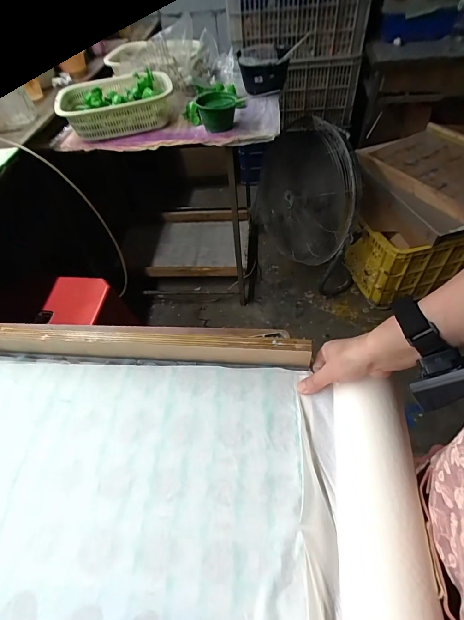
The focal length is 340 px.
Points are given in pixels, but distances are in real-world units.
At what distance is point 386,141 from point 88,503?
1723 mm

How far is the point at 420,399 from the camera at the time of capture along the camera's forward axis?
31.4cm

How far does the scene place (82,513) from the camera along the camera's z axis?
0.361m

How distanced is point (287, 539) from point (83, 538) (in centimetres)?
20.6

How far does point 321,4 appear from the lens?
1.461m

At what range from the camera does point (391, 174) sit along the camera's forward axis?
1.323 metres

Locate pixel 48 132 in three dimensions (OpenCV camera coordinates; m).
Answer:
(-0.511, -0.494, 0.952)

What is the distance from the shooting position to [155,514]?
354 mm

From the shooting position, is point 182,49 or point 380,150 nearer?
point 182,49

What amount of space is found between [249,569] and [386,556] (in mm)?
124

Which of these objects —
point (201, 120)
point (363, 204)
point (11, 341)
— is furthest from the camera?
point (363, 204)

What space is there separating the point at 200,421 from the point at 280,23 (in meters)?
1.528

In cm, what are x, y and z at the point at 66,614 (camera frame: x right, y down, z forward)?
(-15.1, 27.6, 31.0)

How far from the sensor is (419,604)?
27.5 centimetres

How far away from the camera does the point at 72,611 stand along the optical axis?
0.311 m

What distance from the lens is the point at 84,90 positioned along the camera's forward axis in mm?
961

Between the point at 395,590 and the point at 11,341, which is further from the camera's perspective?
the point at 11,341

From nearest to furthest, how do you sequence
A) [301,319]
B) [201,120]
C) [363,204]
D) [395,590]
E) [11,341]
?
[395,590], [11,341], [201,120], [363,204], [301,319]

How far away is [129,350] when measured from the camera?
46.4cm

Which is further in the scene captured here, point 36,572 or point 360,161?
point 360,161

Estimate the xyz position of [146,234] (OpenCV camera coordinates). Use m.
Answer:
(-0.409, -0.362, 1.639)

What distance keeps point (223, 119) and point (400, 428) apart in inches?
34.24

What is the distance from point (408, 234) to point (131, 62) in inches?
41.02
